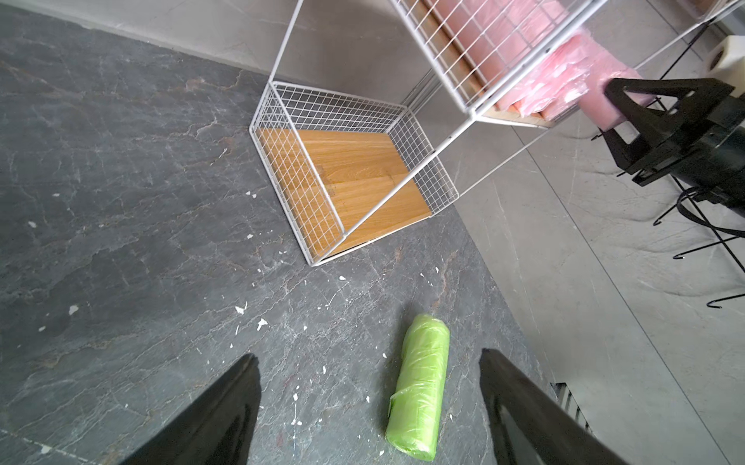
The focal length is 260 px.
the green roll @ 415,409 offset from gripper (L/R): 4.6 centimetres right.
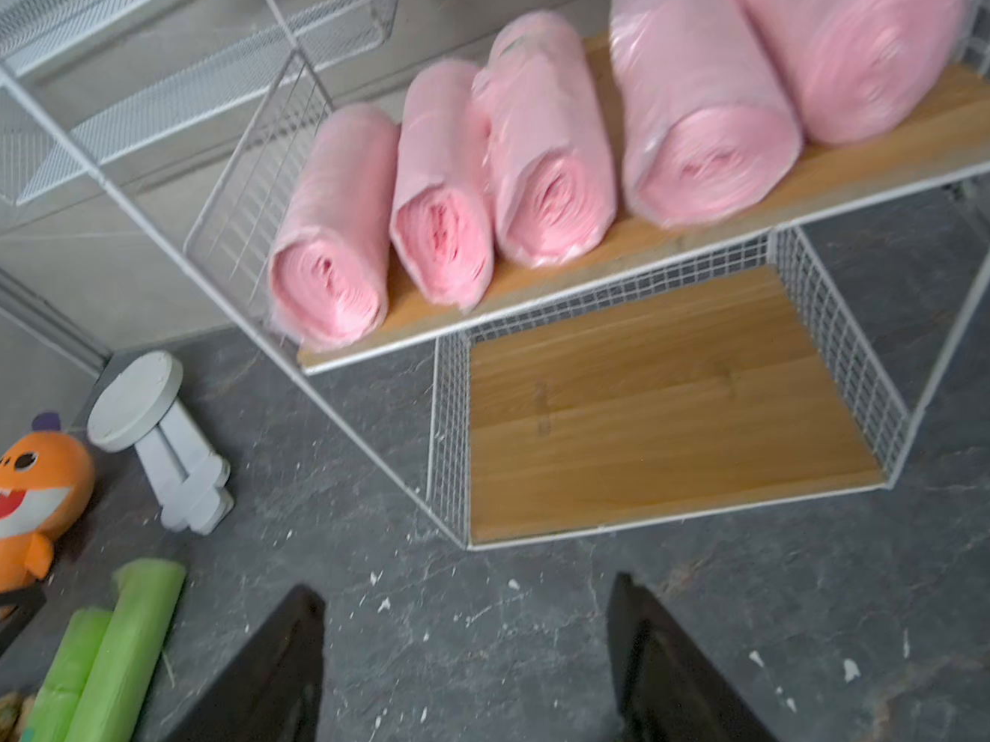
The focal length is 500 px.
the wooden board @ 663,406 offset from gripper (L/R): 14.9 centimetres right.
